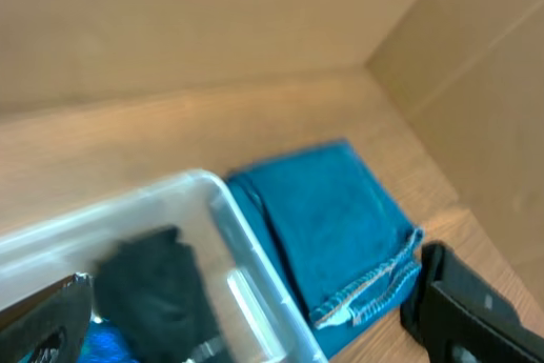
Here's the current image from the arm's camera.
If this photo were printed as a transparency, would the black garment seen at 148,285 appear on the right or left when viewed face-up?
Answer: Left.
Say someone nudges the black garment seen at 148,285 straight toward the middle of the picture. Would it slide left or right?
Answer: Right.
